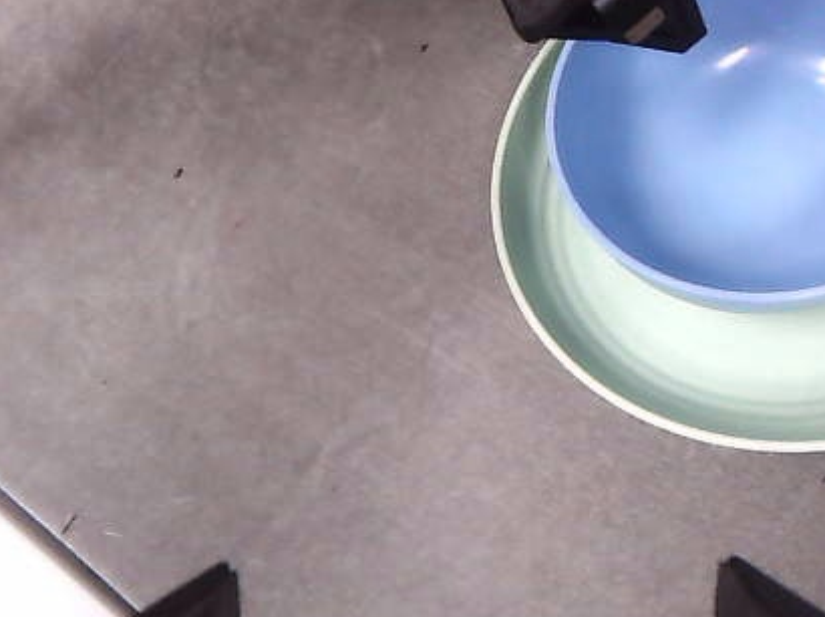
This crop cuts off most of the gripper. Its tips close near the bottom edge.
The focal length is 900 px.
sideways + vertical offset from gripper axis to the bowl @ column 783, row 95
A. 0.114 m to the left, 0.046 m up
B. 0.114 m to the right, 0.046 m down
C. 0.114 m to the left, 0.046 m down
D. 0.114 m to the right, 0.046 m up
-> D.
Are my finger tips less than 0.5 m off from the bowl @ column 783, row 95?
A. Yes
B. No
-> A.
